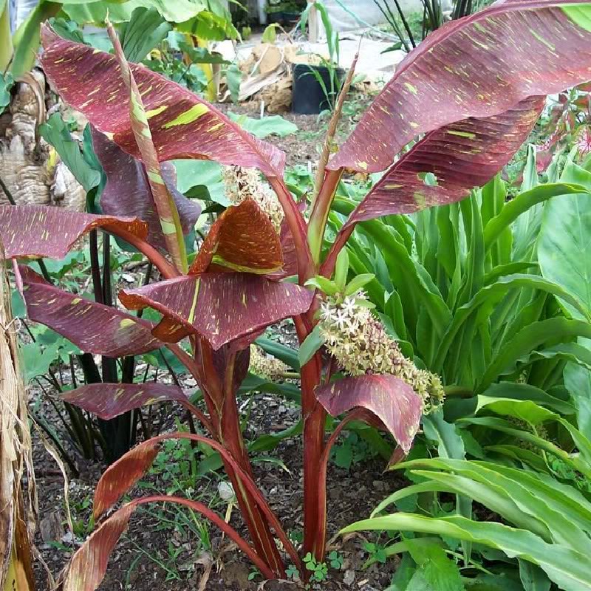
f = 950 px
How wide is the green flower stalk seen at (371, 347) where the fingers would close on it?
8 cm.

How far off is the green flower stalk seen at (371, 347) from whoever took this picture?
139 cm.

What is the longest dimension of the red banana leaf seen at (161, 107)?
41 cm.

